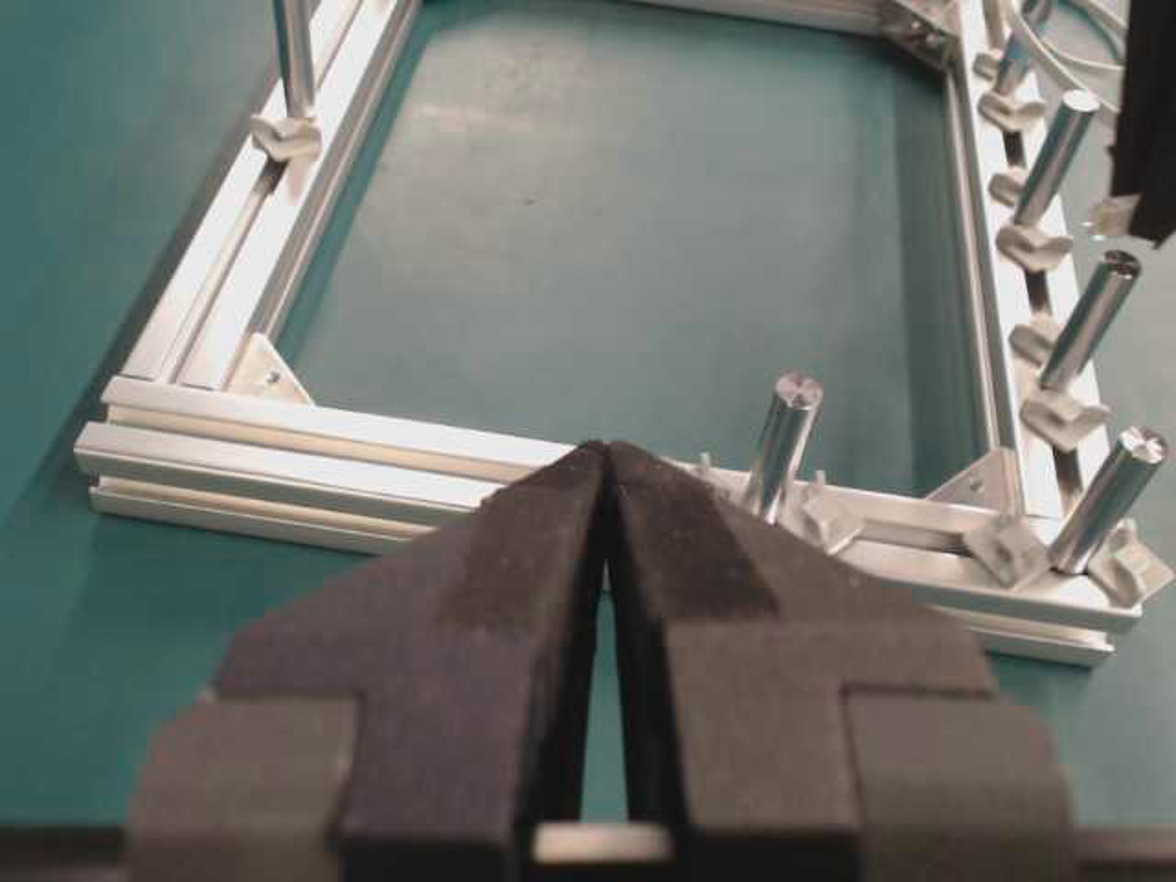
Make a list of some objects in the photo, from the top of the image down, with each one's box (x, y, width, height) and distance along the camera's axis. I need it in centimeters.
1. aluminum profile frame: [75, 0, 1066, 665], 33.8 cm
2. silver metal rod: [274, 0, 42, 119], 40.8 cm
3. silver metal rod: [994, 0, 61, 96], 47.6 cm
4. silver metal rod: [1014, 90, 85, 136], 38.9 cm
5. metal clamp bracket: [978, 90, 68, 44], 47.2 cm
6. metal clamp bracket: [250, 116, 72, 48], 42.2 cm
7. metal clamp bracket: [989, 167, 38, 41], 44.0 cm
8. metal clamp bracket: [996, 222, 77, 50], 41.8 cm
9. silver metal rod: [1040, 250, 101, 141], 33.9 cm
10. metal clamp bracket: [1009, 314, 51, 54], 38.6 cm
11. silver metal rod: [742, 373, 81, 151], 30.4 cm
12. metal clamp bracket: [1020, 388, 90, 64], 36.5 cm
13. silver metal rod: [1049, 426, 118, 149], 29.5 cm
14. metal clamp bracket: [779, 470, 85, 85], 33.3 cm
15. metal clamp bracket: [963, 514, 88, 74], 33.0 cm
16. metal clamp bracket: [1088, 518, 88, 88], 32.9 cm

